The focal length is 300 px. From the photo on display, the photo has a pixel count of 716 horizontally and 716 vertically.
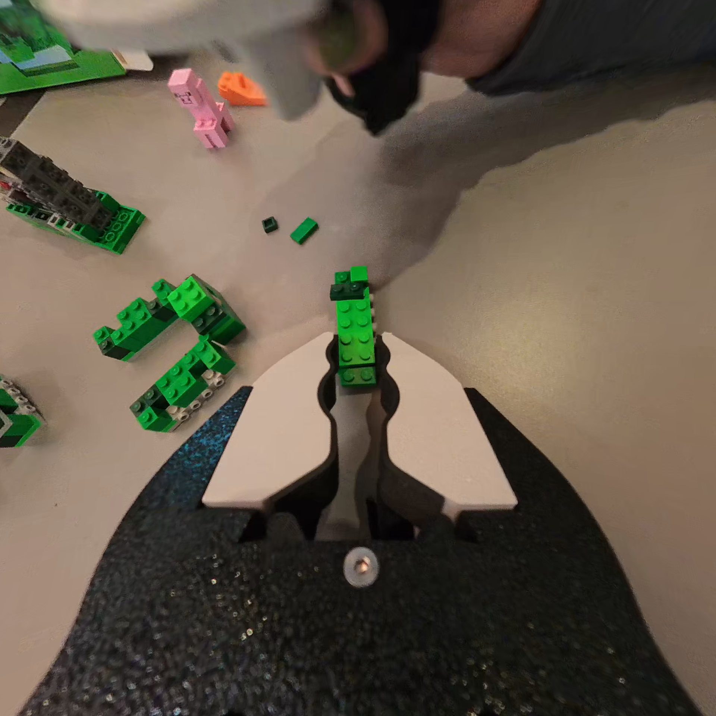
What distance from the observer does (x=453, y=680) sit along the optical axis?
3.9cm

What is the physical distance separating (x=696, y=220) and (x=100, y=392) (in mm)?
314

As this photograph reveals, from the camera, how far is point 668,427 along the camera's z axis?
0.384 feet

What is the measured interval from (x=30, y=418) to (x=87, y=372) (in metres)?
0.035

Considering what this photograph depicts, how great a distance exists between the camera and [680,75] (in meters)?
0.160

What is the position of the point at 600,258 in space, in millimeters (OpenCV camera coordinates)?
(113, -47, 141)

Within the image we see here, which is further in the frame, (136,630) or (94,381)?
(94,381)

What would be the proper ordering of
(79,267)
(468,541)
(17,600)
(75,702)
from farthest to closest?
(79,267) > (17,600) > (468,541) > (75,702)

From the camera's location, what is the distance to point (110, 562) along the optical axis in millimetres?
53

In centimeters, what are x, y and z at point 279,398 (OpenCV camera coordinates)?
(-2.4, 1.2, 9.0)

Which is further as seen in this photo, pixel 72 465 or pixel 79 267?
pixel 79 267

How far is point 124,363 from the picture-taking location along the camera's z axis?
0.571 feet

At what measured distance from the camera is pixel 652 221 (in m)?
0.141

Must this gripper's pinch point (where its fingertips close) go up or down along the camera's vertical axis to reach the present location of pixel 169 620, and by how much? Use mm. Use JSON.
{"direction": "down", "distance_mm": 47}

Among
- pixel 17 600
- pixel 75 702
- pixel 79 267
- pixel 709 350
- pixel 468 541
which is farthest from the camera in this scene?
pixel 79 267

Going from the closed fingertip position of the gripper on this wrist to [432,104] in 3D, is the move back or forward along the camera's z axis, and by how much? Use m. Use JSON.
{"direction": "forward", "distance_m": 0.044}

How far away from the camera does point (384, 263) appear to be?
0.531 ft

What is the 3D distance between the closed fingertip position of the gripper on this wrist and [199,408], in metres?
0.091

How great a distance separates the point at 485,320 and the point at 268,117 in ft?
0.684

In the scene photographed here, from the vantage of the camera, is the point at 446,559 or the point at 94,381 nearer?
the point at 446,559

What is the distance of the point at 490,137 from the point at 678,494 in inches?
7.56

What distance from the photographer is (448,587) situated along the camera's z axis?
4.7 centimetres

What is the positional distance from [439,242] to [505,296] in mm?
45

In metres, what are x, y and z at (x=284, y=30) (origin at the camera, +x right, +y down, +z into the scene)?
(-0.019, -0.086, 0.078)

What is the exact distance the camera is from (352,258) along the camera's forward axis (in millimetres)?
166

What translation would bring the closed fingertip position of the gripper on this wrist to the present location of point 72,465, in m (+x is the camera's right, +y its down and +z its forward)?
(-0.153, 0.066, 0.017)

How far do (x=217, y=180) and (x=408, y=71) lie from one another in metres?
0.154
